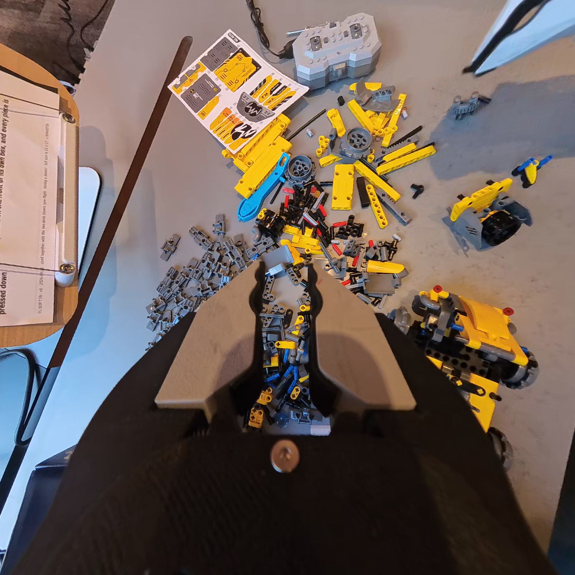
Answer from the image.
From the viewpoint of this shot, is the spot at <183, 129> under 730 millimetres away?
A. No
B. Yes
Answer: B
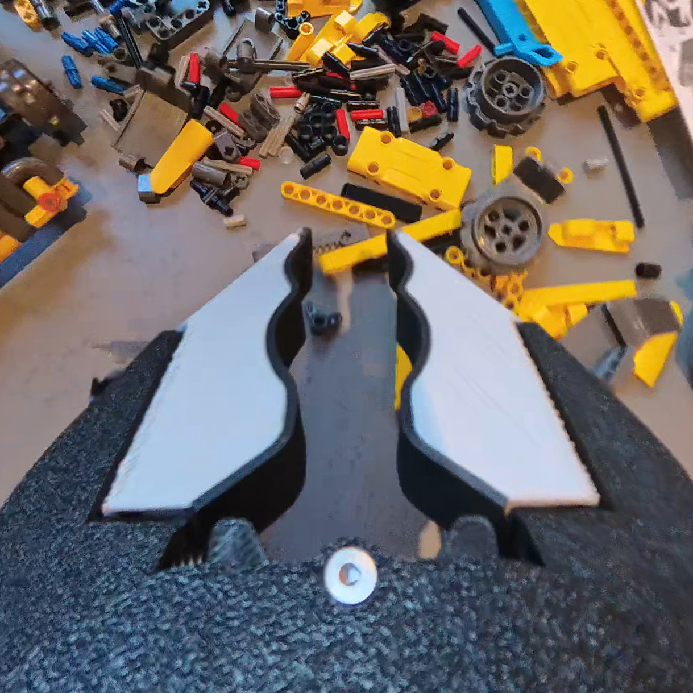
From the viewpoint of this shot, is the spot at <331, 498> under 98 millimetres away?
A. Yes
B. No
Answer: B
